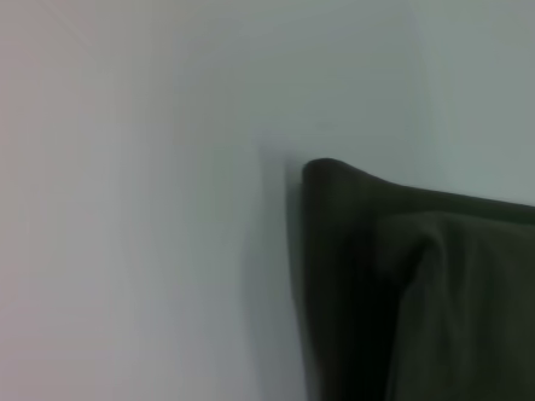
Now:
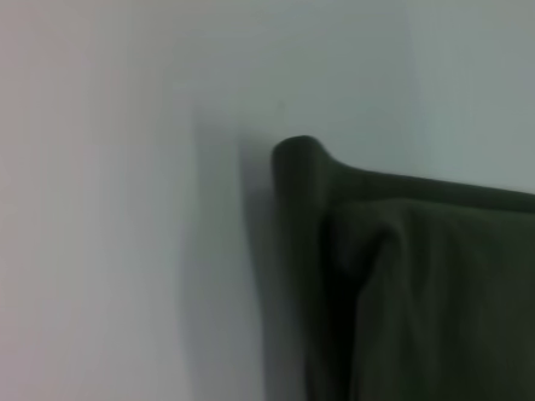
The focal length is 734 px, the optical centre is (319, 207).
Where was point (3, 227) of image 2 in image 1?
[87, 231]
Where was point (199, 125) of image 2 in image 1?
[254, 142]
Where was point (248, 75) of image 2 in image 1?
[296, 97]
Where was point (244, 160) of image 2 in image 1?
[294, 174]
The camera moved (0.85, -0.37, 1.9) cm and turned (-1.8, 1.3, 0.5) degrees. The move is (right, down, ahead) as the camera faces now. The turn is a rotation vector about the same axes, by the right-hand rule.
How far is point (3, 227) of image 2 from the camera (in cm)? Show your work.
Match in image 1: (87, 231)
Lens distortion: small
Corrected for the turn = (87, 231) rotated by (1.8, -1.3, -0.5) degrees = (69, 210)
Parallax in x = 69 - 3 = 66 px
Pixels from centre = 69 - 319 = -250 px
Depth = (focal length × move right - pixels from centre × move ahead) / parallax = (734 × 0.85 - (-250) × 1.9) / 66 = (623.9 - (-475)) / 66 = 1098.9 / 66 = 16.7 cm
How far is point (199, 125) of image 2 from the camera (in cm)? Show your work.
Match in image 1: (254, 142)
Lens distortion: small
Corrected for the turn = (254, 142) rotated by (1.8, -1.3, -0.5) degrees = (236, 119)
Parallax in x = 236 - 199 = 37 px
Pixels from centre = 236 - 319 = -83 px
Depth = (focal length × move right - pixels from centre × move ahead) / parallax = (734 × 0.85 - (-83) × 1.9) / 37 = (623.9 - (-157.7)) / 37 = 781.6 / 37 = 21.1 cm
